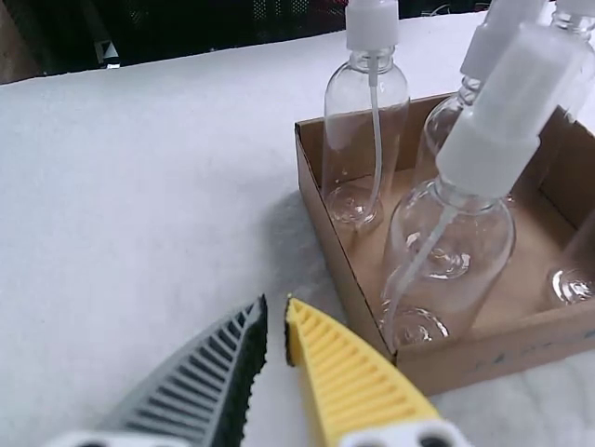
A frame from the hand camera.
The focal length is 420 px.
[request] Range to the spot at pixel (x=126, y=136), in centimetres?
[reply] approx. 35.5 cm
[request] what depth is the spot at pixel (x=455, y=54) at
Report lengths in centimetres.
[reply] approx. 42.4 cm
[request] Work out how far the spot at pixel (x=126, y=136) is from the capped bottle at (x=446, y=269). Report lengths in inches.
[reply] approx. 11.5 in
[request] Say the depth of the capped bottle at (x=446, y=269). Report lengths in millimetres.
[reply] approx. 164 mm
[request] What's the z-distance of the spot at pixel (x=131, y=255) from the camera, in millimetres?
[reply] approx. 272 mm
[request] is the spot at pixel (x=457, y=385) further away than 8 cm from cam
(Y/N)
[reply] Y
